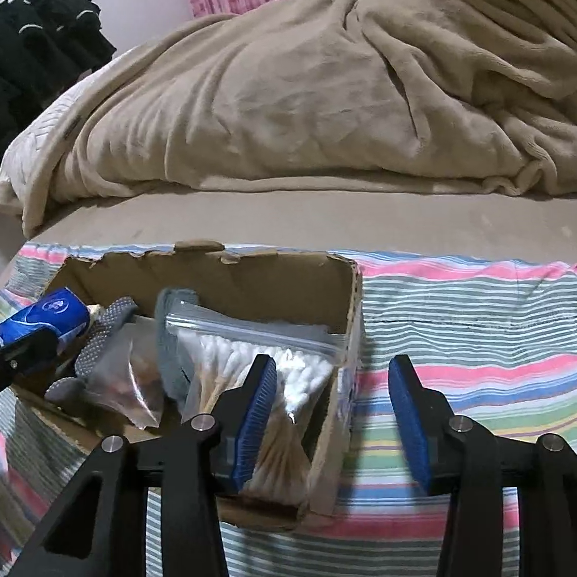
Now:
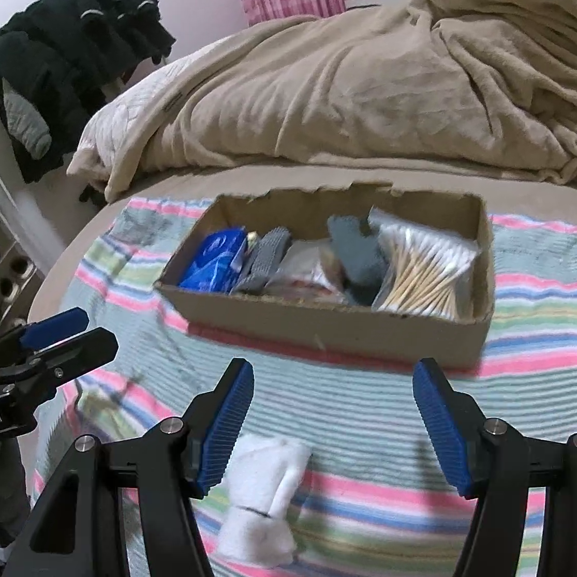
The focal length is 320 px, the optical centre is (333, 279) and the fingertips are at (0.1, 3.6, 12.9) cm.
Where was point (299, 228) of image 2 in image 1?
[146, 297]
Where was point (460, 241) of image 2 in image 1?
[300, 345]
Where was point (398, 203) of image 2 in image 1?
[237, 271]
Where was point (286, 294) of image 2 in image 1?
[101, 402]
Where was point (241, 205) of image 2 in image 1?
[87, 268]
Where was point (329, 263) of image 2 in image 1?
[145, 365]
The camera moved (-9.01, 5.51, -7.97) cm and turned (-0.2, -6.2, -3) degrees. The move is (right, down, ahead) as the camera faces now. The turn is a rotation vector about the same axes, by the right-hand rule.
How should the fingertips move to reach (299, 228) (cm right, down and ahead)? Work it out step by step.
Same point in image 1: (146, 297)
Lens distortion: too large to triangulate
Estimated depth ≈ 30.5 cm
Right of the camera = (x − centre x) × depth ÷ focal length = (299 − 333) × 30.5 ÷ 320 = -3.2 cm
Down from the camera = (y − centre y) × depth ÷ focal length = (228 − 279) × 30.5 ÷ 320 = -4.9 cm
From the fingertips = (right, down, depth) − fingertips = (-3.2, -4.9, 30.5) − (0.1, 3.6, 12.9) = (-3.3, -8.5, 17.6) cm
If I closed now, would that point be between the fingertips? no
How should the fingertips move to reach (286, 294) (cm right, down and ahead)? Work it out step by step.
Same point in image 1: (101, 402)
Lens distortion: too large to triangulate
Estimated depth ≈ 23.7 cm
Right of the camera = (x − centre x) × depth ÷ focal length = (286 − 333) × 23.7 ÷ 320 = -3.5 cm
Down from the camera = (y − centre y) × depth ÷ focal length = (294 − 279) × 23.7 ÷ 320 = 1.1 cm
From the fingertips = (right, down, depth) − fingertips = (-3.5, 1.1, 23.7) − (0.1, 3.6, 12.9) = (-3.6, -2.5, 10.8) cm
If I closed now, would that point be between the fingertips? no
